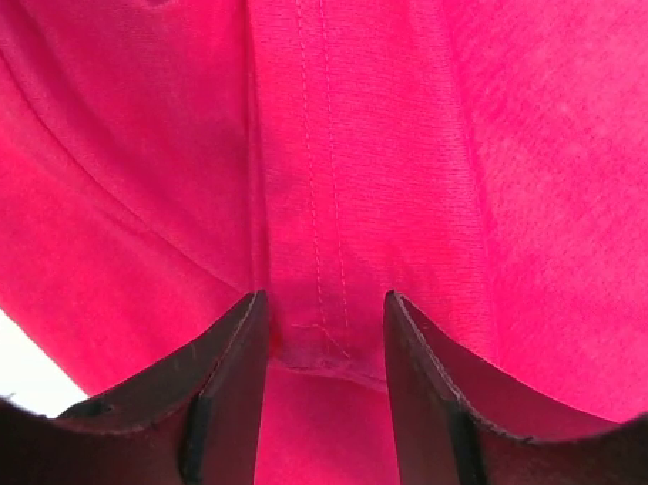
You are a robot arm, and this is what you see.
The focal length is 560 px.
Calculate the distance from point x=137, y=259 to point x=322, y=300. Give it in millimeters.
That's roughly 59 millimeters.

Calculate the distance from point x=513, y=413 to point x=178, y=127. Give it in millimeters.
That's roughly 121 millimeters.

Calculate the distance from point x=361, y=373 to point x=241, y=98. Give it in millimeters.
That's roughly 86 millimeters.

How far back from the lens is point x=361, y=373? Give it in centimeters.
16.5 centimeters or so.

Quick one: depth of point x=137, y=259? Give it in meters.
0.171 meters.

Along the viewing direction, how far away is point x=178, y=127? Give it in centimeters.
Roughly 15.9 centimeters from the viewpoint.

